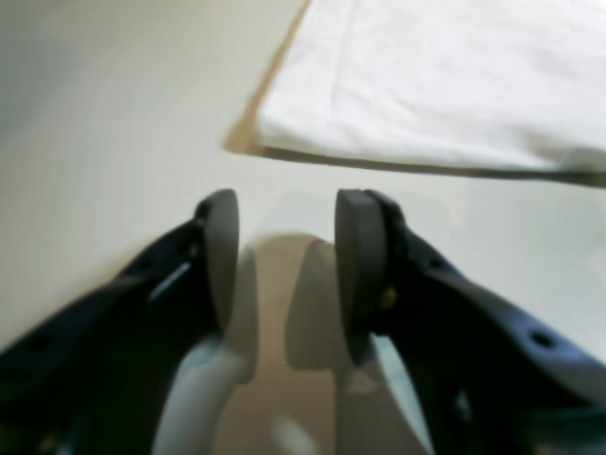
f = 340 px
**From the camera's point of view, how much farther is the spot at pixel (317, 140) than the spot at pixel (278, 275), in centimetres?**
3.3 centimetres

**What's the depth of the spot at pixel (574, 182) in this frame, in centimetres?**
14.0 centimetres

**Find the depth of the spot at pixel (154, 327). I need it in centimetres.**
7.1 centimetres

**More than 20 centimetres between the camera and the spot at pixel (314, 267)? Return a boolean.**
False

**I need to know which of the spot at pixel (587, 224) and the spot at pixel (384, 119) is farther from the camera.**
The spot at pixel (384, 119)

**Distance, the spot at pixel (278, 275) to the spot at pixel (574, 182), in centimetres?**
12.5 centimetres

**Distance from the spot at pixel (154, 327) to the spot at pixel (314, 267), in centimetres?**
6.0 centimetres

